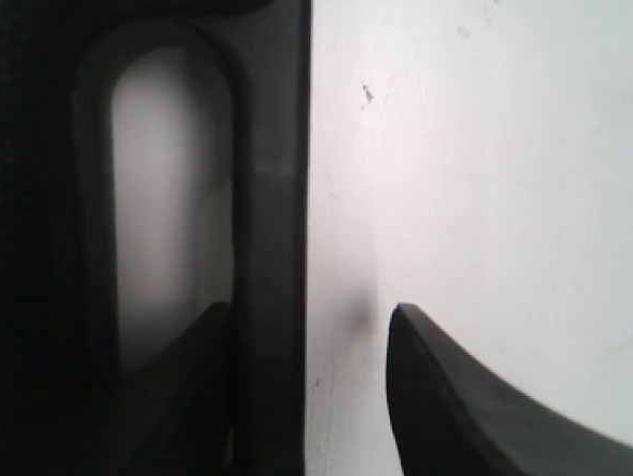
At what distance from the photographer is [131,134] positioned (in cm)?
12.0

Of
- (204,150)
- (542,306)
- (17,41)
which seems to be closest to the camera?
(17,41)

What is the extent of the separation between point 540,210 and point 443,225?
2.7 centimetres

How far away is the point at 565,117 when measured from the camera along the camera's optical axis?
13.9 centimetres

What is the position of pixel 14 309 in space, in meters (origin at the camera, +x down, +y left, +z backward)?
(0.010, 0.044, -0.077)

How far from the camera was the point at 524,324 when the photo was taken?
14.7cm

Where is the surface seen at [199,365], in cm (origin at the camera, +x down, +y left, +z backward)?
(2.1, 1.9, -8.8)

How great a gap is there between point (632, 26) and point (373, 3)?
0.070 meters

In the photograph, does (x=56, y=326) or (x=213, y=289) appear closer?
(x=56, y=326)

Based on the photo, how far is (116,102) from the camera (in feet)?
0.388

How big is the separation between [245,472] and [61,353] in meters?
0.040

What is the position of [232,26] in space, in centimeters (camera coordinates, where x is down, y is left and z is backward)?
(-3.4, 1.4, -8.6)

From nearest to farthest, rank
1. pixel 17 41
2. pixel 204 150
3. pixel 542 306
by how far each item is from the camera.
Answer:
pixel 17 41 < pixel 204 150 < pixel 542 306

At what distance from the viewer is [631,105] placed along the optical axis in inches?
5.61

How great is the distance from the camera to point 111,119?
118mm

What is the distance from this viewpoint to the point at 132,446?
6.2 centimetres

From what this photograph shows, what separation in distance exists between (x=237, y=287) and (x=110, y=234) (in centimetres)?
3.7

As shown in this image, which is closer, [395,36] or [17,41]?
[17,41]

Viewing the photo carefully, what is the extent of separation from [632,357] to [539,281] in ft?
0.124

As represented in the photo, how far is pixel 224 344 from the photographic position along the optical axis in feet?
0.333

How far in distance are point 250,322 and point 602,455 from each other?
5.7cm

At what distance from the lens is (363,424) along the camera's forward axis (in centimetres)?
14.3

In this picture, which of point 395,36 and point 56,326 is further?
point 395,36
